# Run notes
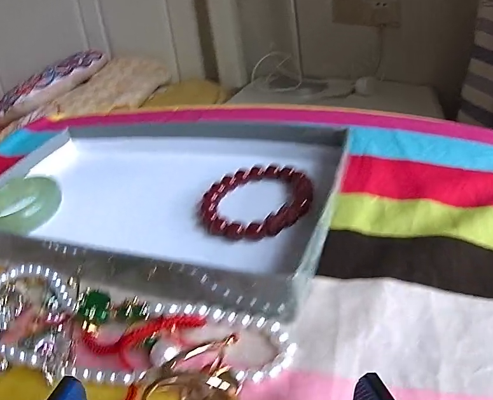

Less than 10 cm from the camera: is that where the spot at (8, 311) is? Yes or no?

no

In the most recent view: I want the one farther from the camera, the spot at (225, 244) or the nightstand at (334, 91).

The nightstand at (334, 91) is the farther one.

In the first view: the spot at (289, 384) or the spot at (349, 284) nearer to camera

Should be the spot at (289, 384).

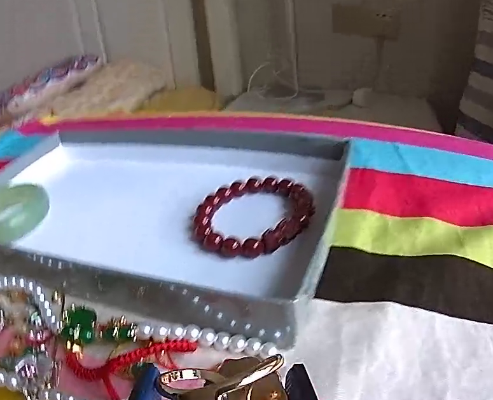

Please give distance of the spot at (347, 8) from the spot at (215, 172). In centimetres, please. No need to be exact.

Around 85 cm.

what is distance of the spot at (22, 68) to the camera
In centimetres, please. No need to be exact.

Roughly 129 cm.

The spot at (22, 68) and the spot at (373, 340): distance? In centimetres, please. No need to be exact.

Roughly 157 cm.

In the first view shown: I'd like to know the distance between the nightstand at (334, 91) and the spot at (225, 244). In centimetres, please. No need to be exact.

I get 80 cm.

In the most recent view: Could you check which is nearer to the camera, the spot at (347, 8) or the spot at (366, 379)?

Should be the spot at (366, 379).

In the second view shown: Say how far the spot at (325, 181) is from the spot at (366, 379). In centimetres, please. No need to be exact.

The distance is about 16 cm.

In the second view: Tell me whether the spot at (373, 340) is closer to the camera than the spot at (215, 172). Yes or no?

yes

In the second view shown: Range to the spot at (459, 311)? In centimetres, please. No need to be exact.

Depth: 18 cm.

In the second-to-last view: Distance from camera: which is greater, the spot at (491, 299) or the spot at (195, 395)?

The spot at (491, 299) is more distant.

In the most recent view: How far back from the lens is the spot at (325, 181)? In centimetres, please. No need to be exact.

28 cm, roughly.

